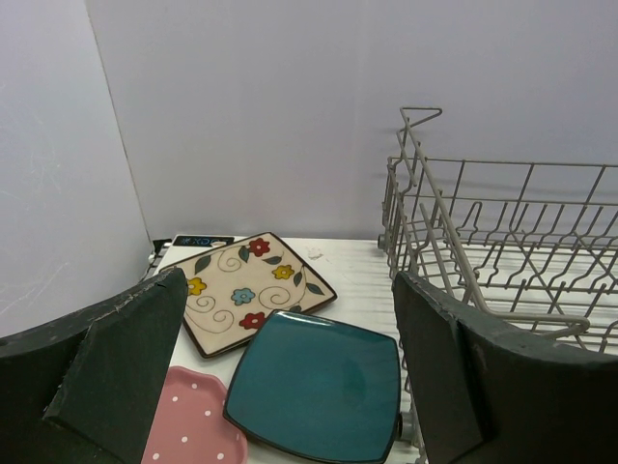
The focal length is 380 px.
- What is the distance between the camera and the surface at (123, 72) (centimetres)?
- about 55.4 cm
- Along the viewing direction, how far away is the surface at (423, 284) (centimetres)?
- about 12.0 cm
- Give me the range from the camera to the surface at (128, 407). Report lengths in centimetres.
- about 10.3 cm
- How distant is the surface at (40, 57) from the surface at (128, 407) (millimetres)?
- about 470 mm
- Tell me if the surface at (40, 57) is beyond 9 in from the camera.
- yes
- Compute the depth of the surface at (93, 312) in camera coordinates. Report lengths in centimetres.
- about 9.8 cm
